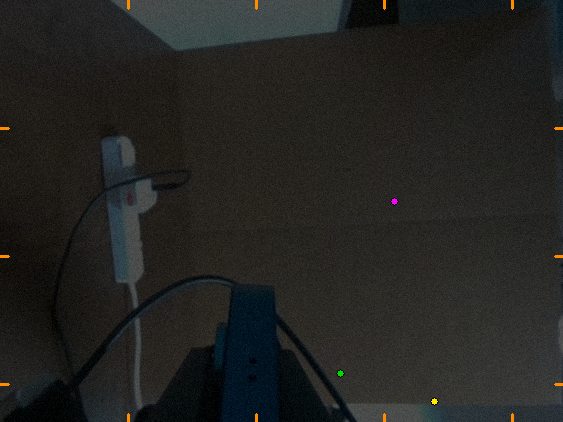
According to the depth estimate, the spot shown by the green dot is 109.1 cm from the camera.
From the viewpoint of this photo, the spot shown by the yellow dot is 108.0 cm away.
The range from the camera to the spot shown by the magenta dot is 105.0 cm.
